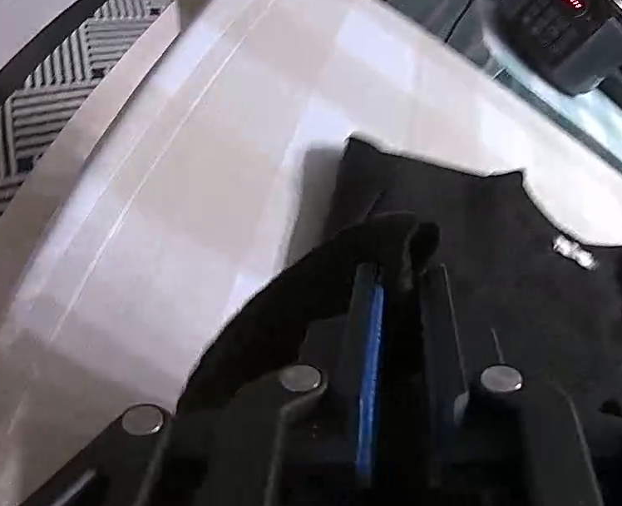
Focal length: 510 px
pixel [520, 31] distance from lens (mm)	968
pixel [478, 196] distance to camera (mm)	381
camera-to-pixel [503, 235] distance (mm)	379
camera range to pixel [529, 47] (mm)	963
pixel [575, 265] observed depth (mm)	422
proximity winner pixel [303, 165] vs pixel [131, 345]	pixel [131, 345]
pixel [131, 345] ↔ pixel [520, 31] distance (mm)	1055
